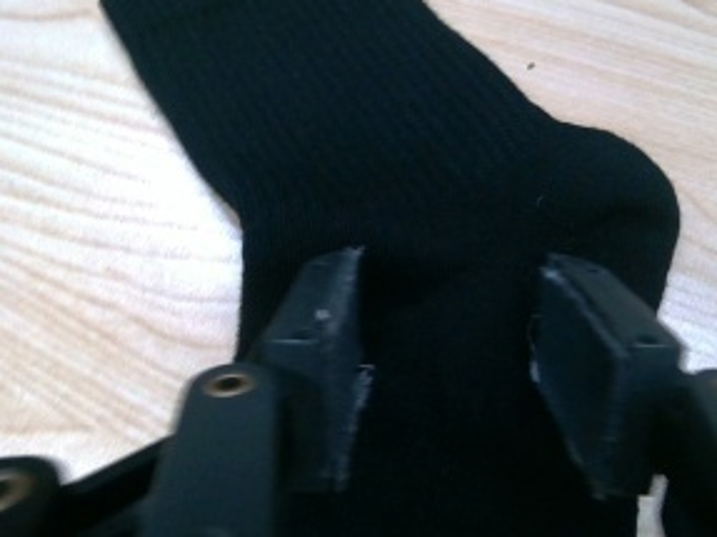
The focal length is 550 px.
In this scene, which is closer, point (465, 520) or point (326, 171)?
point (465, 520)

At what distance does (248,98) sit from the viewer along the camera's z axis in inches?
4.89

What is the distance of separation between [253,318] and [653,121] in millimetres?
106

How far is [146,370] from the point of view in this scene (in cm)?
11.2

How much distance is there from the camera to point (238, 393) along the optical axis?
0.067 metres

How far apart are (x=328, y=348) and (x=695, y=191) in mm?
98

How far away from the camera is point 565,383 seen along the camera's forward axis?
0.080 meters

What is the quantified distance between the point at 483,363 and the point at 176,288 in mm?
67

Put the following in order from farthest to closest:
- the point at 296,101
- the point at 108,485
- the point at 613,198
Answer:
the point at 296,101
the point at 613,198
the point at 108,485

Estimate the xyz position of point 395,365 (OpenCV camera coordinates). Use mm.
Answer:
(7, 17, 93)

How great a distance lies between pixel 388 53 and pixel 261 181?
0.047m

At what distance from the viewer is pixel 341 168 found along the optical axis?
11.3cm

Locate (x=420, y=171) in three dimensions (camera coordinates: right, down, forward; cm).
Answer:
(1.3, -2.0, 11.1)

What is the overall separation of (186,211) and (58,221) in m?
0.029

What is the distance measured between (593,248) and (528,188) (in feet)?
0.058

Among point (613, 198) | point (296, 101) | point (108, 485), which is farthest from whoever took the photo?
point (296, 101)

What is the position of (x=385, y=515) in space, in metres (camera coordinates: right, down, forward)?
(0.004, 0.038, 0.083)

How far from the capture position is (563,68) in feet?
0.449

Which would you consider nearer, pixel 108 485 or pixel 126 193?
pixel 108 485

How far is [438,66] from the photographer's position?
0.417 ft

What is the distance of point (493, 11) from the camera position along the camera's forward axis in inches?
5.78

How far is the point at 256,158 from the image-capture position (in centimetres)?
11.5

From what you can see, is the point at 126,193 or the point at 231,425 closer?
the point at 231,425
